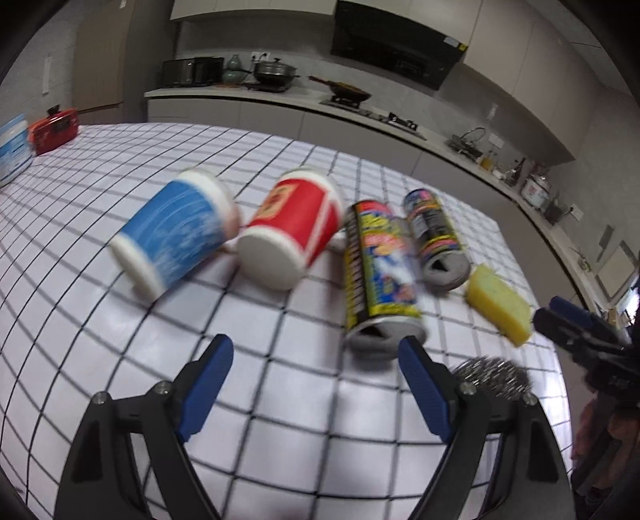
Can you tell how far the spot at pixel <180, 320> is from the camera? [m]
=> Approx. 0.149 meters.
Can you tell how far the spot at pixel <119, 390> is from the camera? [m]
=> Approx. 0.103 meters.
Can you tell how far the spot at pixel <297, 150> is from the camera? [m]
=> Approx. 0.404 meters.
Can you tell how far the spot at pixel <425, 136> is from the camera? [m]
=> Approx. 1.410 meters.
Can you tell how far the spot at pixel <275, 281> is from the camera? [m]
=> Approx. 0.181 meters.
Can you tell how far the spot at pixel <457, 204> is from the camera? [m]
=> Approx. 0.438 meters.
